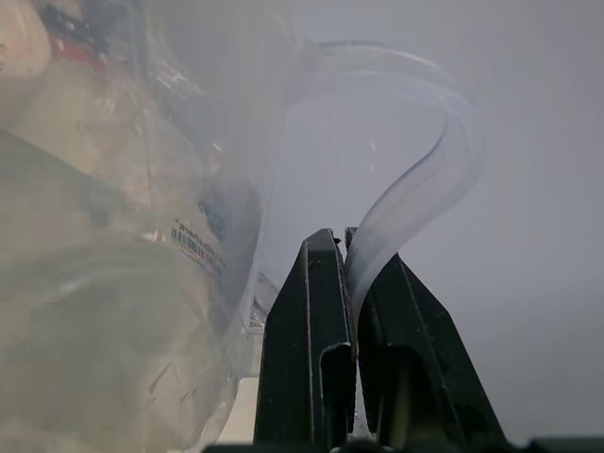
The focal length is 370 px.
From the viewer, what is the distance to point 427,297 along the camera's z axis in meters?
0.069

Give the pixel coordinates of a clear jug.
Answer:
(237, 142)

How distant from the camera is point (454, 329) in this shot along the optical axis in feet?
0.211

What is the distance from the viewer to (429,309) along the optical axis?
0.219 feet

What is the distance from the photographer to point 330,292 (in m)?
0.068

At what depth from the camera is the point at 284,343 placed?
61mm

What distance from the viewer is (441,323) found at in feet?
0.213

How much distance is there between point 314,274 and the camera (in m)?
0.071
